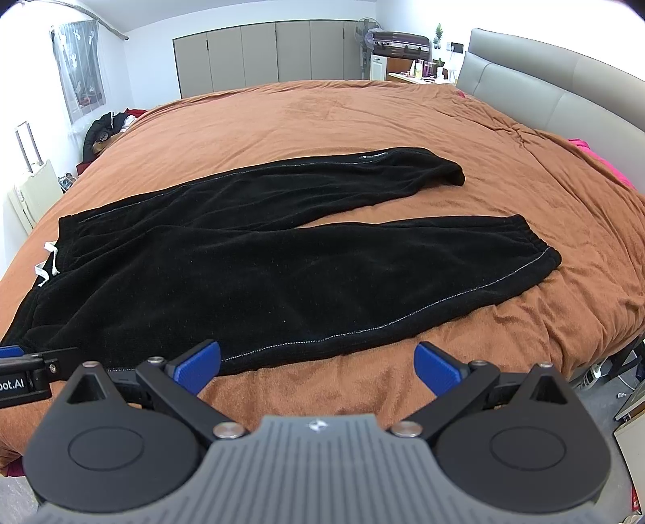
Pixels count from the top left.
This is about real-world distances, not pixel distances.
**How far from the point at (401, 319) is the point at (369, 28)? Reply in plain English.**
Straight-line distance, the point at (369, 28) to the point at (401, 319): 155.4 inches.

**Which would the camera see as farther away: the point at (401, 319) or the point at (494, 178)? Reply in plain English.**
Of the point at (401, 319) and the point at (494, 178), the more distant from the viewpoint is the point at (494, 178).

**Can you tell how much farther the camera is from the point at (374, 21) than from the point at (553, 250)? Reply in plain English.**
The offset in depth of the point at (374, 21) relative to the point at (553, 250) is 92.5 inches.

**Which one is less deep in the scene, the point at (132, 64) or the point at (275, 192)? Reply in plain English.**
Between the point at (132, 64) and the point at (275, 192), the one that comes first in depth is the point at (275, 192).

